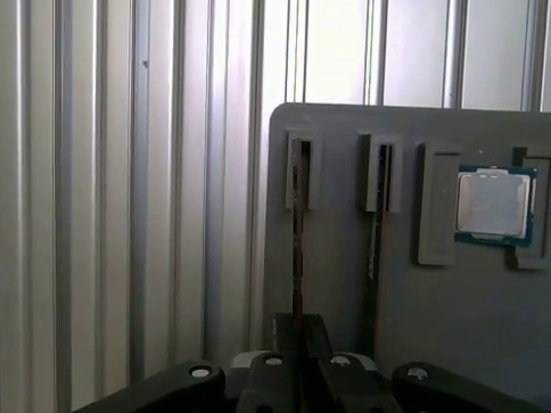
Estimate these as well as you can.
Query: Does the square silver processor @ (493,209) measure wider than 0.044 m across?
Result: no
